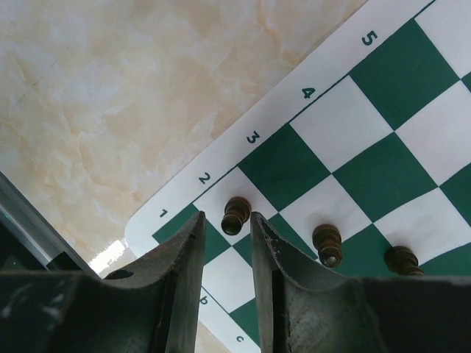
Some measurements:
Taking the point where the gripper's fingers meet when closed as the origin, give the x, y, z location of the dark brown pawn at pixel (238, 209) in centimeters along the camera axes, x forward, y right, z down. Answer: (1.0, 0.5, -0.3)
